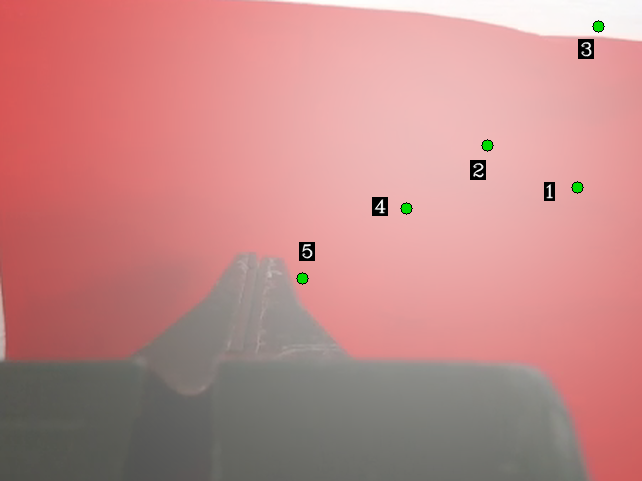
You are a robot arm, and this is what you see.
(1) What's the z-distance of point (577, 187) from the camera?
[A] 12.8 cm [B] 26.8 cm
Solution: B
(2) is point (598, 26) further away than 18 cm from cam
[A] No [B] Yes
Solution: B
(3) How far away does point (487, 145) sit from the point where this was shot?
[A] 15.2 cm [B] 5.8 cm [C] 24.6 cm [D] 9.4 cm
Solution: C
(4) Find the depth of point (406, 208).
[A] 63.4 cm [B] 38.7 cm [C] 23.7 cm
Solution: C
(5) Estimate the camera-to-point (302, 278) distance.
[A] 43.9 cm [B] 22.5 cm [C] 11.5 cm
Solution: B
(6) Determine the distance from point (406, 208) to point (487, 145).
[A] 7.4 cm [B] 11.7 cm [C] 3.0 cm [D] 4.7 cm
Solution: D
